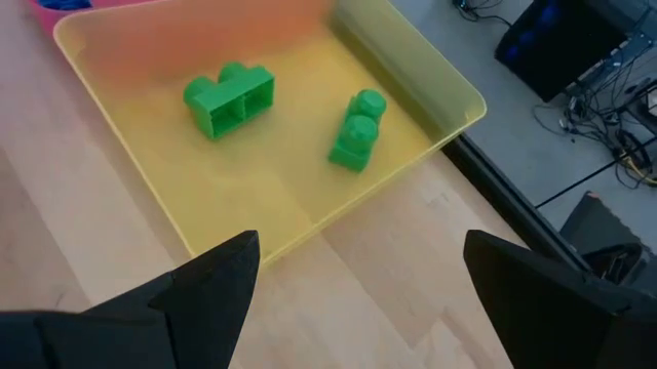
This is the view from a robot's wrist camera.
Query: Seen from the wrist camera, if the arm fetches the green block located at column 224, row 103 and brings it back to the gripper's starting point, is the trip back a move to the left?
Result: No.
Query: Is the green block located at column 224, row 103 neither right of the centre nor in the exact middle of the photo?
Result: Yes.
